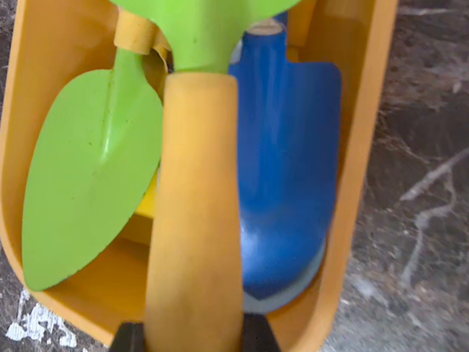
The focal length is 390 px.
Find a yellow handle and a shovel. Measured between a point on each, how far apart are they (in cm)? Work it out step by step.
Yellow handle: pixel (193, 299), depth ≈ 7.2 cm
Shovel: pixel (96, 158), depth ≈ 18.8 cm
Gap across the image ≈ 4.4 cm
Depth gap = 18.8 - 7.2 = 11.6 cm
Total distance = sqrt(gap across the image^2 + depth gap^2) = sqrt(4.4^2 + 11.6^2) = 12.4 cm
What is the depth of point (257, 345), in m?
0.080
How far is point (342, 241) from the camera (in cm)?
12.0
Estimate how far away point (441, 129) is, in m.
0.165
